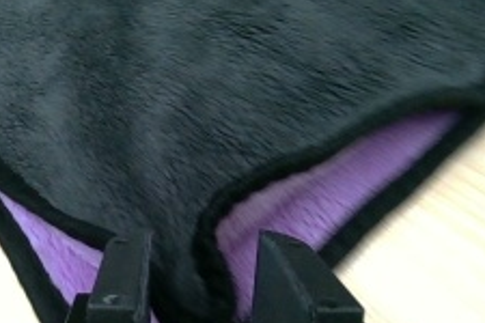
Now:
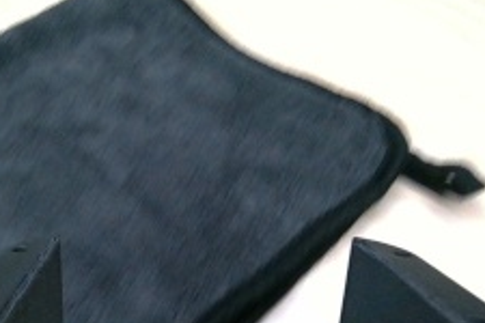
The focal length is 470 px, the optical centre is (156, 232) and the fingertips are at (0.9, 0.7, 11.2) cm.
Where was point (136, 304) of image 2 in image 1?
[437, 46]
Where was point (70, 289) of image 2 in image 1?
[359, 38]
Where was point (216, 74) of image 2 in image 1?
out of view
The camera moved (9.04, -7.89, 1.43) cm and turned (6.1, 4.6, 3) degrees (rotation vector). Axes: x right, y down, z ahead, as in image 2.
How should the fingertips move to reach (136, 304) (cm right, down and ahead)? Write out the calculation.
In image 1: (437, 46)
Lens distortion: small
Corrected for the turn = (437, 46) rotated by (-6.1, -4.6, -3) degrees = (371, 96)
Parallax in x = 371 − 136 = 235 px
Pixels from centre = 371 − 156 = 215 px
Depth = (focal length × move right − pixels from centre × move ahead) / parallax = (470 × 9.04 − 215 × 1.43) / 235 = (4248.8 − 307.45) / 235 = 3941.35 / 235 = 16.8 cm
Right of the camera = (x − centre x) × depth / focal length = (136 − 156) × 16.8 / 470 = -0.7 cm
Down from the camera = (y − centre y) × depth / focal length = (304 − 232) × 16.8 / 470 = 2.6 cm
Offset = (right, down, depth) − fingertips = (-0.7, 2.6, 16.8) − (0.9, 0.7, 11.2) = (-1.6, 1.9, 5.6) cm
Between the fingers? no
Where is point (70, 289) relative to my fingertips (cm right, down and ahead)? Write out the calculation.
In image 1: (359, 38)
Lens distortion: small
Corrected for the turn = (359, 38) rotated by (-6.1, -4.6, -3) degrees = (301, 90)
Parallax in x = 301 − 70 = 231 px
Pixels from centre = 301 − 156 = 145 px
Depth = (focal length × move right − pixels from centre × move ahead) / parallax = (470 × 9.04 − 145 × 1.43) / 231 = (4248.8 − 207.35) / 231 = 4041.45 / 231 = 17.5 cm
Right of the camera = (x − centre x) × depth / focal length = (70 − 156) × 17.5 / 470 = -3.2 cm
Down from the camera = (y − centre y) × depth / focal length = (289 − 232) × 17.5 / 470 = 2.1 cm
Offset = (right, down, depth) − fingertips = (-3.2, 2.1, 17.5) − (0.9, 0.7, 11.2) = (-4.1, 1.4, 6.3) cm
Between the fingers? no
